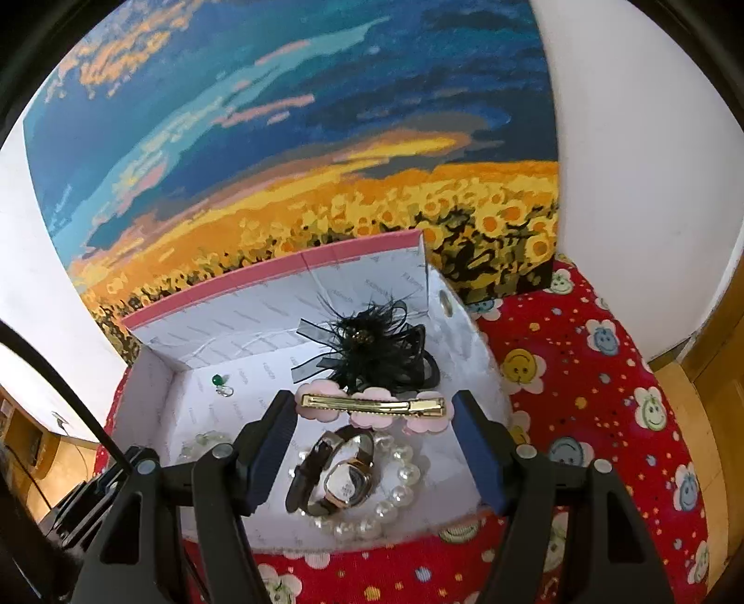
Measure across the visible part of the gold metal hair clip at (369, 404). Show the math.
Physical size: about 5.9 cm
Endpoints: (300, 403), (445, 407)
Size in the image = sqrt((445 - 300)^2 + (407 - 403)^2) = 145 px
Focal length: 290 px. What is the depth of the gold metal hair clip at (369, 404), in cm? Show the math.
Depth = focal length * physical size / size in the image = 290 * 5.9 / 145 = 11.8 cm
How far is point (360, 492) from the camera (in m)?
0.133
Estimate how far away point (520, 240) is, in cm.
19.9
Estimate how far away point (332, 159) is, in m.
0.158
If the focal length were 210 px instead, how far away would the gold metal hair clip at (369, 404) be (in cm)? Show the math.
Depth = focal length * physical size / size in the image = 210 * 5.9 / 145 = 8.5 cm
